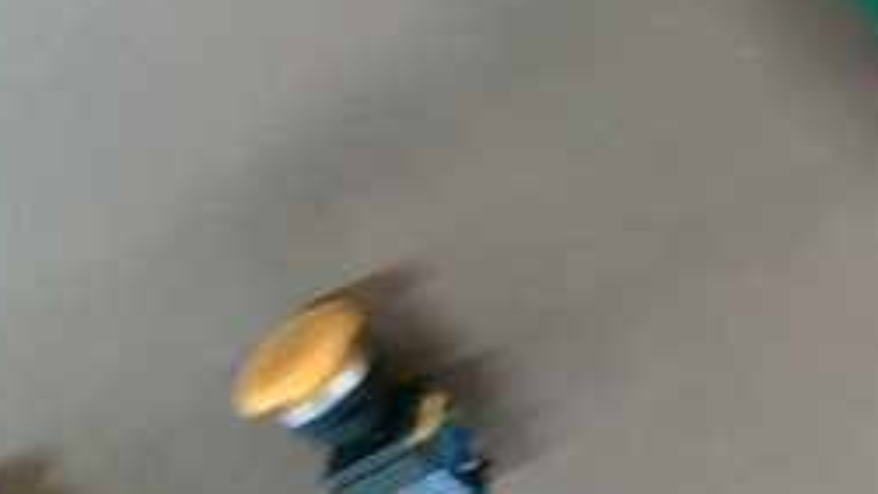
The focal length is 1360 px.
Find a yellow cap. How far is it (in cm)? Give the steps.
Position in the image: (316, 341)
Endpoints: (246, 416), (350, 303)
Size in the image = sqrt((350 - 246)**2 + (416 - 303)**2) = 154 px
Physical size ~ 4.2 cm
Depth = focal length * physical size / size in the image = 1360 * 4.2 / 154 = 37.1 cm
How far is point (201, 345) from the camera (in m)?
0.413
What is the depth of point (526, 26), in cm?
37.0
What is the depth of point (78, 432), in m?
0.427
